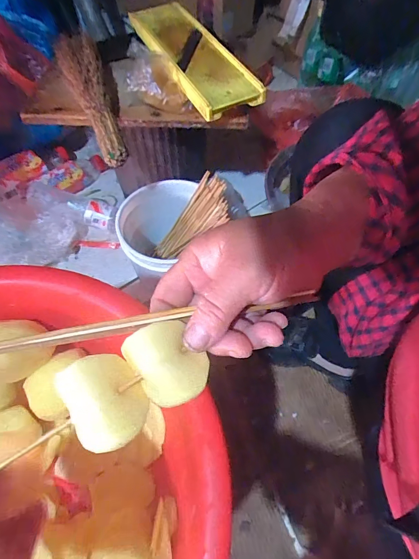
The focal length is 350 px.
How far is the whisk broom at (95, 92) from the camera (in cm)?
53.7
